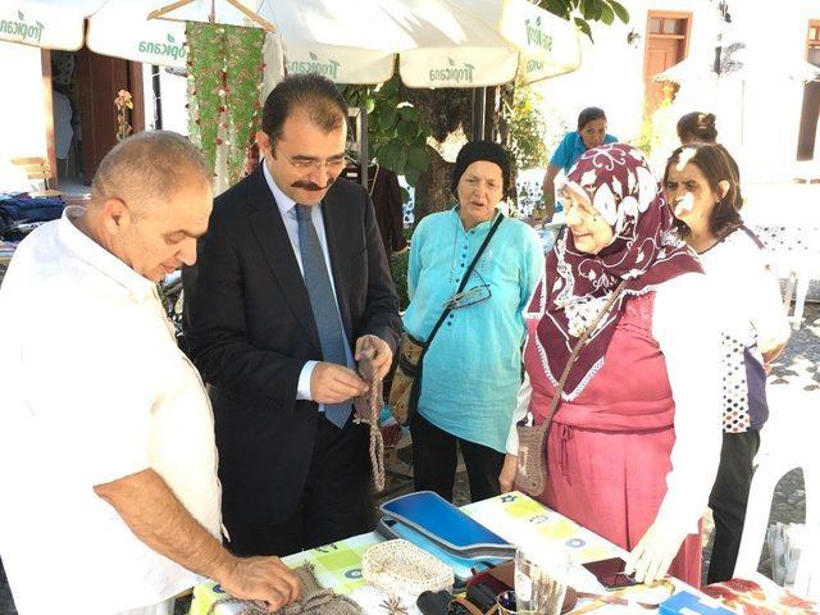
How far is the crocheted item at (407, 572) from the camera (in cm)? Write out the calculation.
Edges: (372, 545), (449, 590)
Physical size ≈ 19.3 cm
Size in the image = √((449 - 372)² + (590 - 545)²) = 89 px
Focal length ≈ 780 px
Distance from the camera = focal length × physical size / size in the image = 780 × 19.3 / 89 = 169.1 cm
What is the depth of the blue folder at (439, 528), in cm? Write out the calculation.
Edges: (398, 496), (507, 556)
Physical size ≈ 30.4 cm
Size in the image = √((507 - 398)² + (556 - 496)²) = 124 px
Distance from the camera = focal length × physical size / size in the image = 780 × 30.4 / 124 = 191.2 cm
